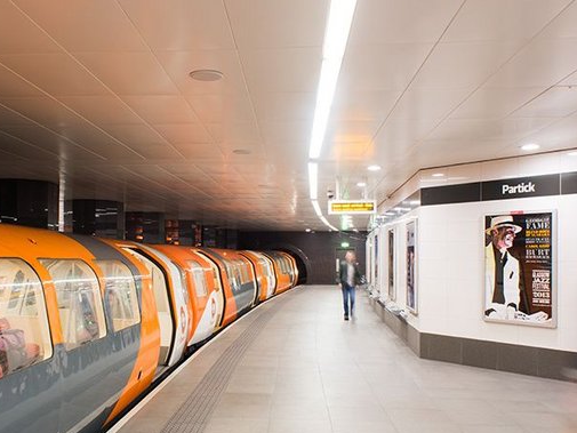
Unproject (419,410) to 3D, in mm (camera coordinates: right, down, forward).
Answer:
(1491, 2263, 6607)

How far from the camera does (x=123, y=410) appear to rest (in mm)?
6404

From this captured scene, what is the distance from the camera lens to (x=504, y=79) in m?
5.42

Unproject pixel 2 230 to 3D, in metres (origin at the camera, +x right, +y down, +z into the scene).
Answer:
(-2.43, 0.11, 4.45)

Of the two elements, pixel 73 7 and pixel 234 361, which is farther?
pixel 234 361

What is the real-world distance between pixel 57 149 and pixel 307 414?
5.20 metres

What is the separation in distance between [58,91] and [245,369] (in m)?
5.10

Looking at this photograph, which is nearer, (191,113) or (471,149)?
(191,113)

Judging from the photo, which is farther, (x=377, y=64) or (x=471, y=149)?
(x=471, y=149)

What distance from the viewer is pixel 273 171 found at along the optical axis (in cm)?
1092

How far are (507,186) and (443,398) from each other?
377 centimetres

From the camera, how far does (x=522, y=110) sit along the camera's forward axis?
6.53 m

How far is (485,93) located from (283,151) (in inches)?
141

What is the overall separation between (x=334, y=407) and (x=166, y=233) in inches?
679

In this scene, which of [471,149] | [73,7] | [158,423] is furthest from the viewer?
[471,149]

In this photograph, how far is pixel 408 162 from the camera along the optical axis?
9961 millimetres

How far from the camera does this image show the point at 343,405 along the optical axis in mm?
6675

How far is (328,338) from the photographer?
12215 millimetres

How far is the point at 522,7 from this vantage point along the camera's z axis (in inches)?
156

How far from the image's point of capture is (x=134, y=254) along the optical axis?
7.87 metres

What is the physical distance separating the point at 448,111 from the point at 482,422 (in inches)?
134

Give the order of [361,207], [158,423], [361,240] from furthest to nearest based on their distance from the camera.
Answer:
[361,240] → [361,207] → [158,423]

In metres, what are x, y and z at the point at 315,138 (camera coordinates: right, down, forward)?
(0.34, -1.06, 7.95)
